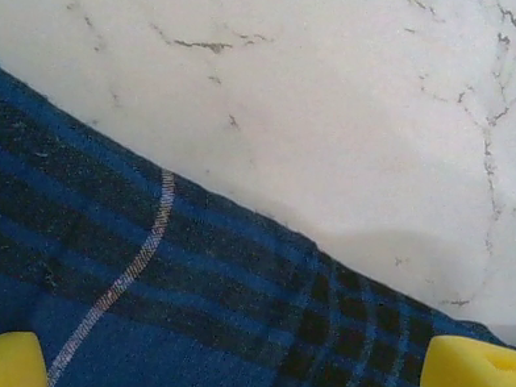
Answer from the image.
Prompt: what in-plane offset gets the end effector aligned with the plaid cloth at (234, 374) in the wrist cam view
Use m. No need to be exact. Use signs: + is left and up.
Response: [0.00, -0.01]

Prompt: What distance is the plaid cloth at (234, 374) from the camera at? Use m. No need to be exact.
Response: 0.11

